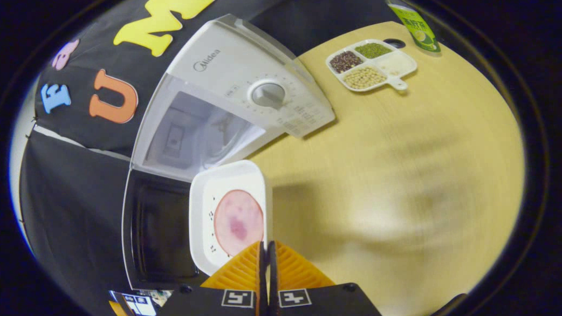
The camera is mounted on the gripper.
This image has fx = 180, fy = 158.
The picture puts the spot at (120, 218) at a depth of 66 cm.
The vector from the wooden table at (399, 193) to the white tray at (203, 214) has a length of 27 cm.
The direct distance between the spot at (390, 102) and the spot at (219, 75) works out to 24 cm.
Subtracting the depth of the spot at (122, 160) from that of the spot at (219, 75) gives -51 cm.
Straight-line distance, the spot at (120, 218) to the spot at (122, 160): 44 cm.
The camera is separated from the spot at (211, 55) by 13 cm.
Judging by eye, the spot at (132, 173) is 31 cm from the camera.
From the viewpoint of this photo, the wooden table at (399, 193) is 18 cm away.
